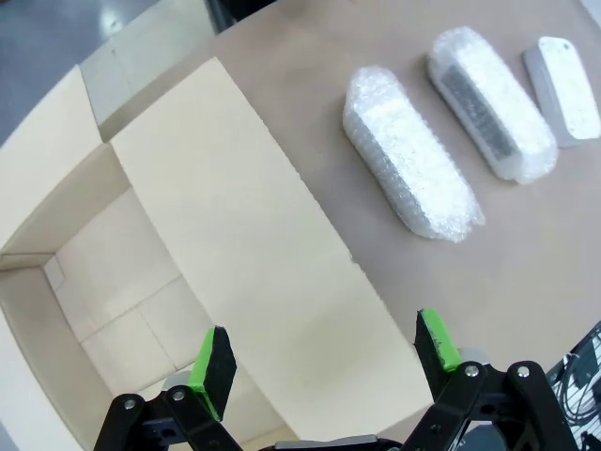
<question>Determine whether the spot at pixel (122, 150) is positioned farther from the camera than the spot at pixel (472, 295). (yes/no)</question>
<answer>No</answer>
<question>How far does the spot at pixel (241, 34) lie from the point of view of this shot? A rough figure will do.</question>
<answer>367 mm</answer>
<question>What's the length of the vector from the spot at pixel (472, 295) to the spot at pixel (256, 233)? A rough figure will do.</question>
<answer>258 mm</answer>
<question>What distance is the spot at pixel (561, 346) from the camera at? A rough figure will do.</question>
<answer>337 mm</answer>
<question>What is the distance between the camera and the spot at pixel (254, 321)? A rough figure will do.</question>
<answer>255 mm</answer>
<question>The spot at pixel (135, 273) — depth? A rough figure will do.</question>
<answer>373 mm</answer>
